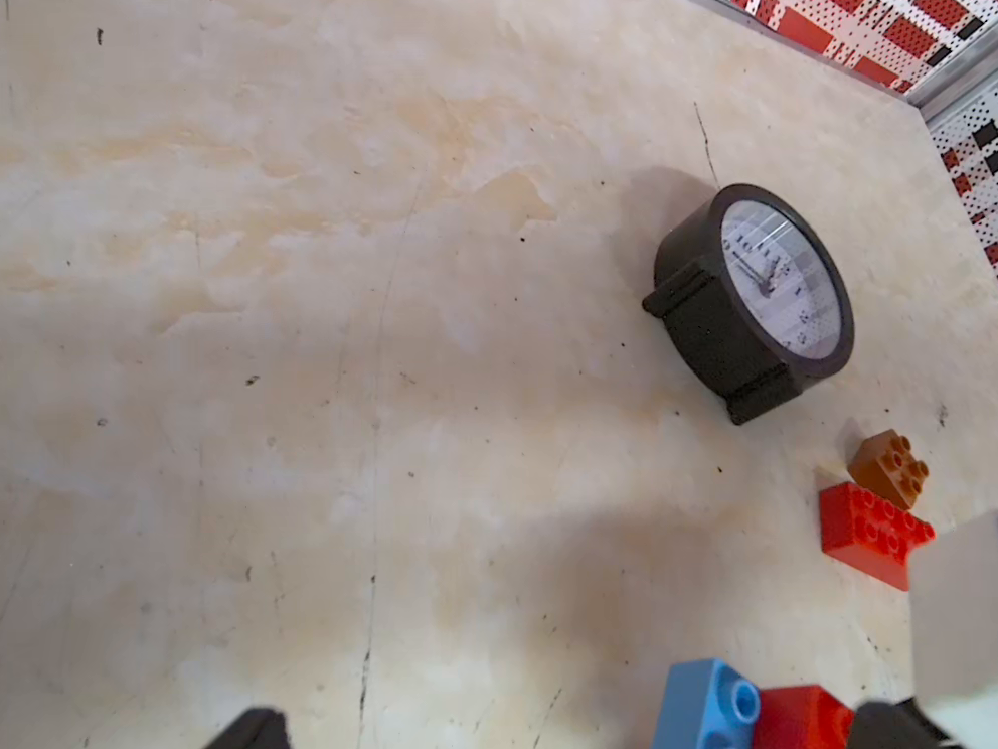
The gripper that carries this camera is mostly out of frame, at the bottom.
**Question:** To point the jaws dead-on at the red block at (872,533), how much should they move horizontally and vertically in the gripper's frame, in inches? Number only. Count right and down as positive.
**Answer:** [6, 5]

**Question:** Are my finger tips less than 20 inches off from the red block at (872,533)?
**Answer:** yep

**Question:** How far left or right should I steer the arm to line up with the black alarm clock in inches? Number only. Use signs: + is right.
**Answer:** 4

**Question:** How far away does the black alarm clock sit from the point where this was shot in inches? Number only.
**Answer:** 13

